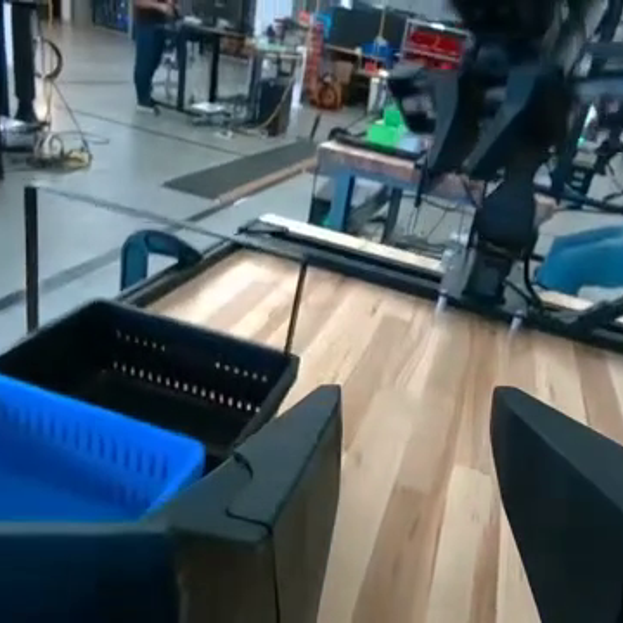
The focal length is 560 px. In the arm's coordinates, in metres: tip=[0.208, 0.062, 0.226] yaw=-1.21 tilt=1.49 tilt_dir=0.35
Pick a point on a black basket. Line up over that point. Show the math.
Black basket: pixel (170, 372)
Where the gripper would land: below the image
Error right in the image ≈ -0.131 m
Error up in the image ≈ 0.260 m
Image right, in the arm's axes = (cos(yaw), sin(yaw)) = (cos(-1.21), sin(-1.21)) = (0.353, -0.936)
Image up, in the arm's axes = (-sin(yaw), cos(yaw)) = (0.936, 0.353)
Move = error right × image right + error up × image up = -0.131 × (0.353, -0.936) + 0.260 × (0.936, 0.353) = (0.197, 0.214) m
Goal = tip + move = (0.208, 0.062) + (0.197, 0.214) = (0.405, 0.276) m
Length of the move = √(0.197² + 0.214²) = 0.291 m
Lined up before the move (within 0.02 m)? 0.291 ≥ 0.02, so no
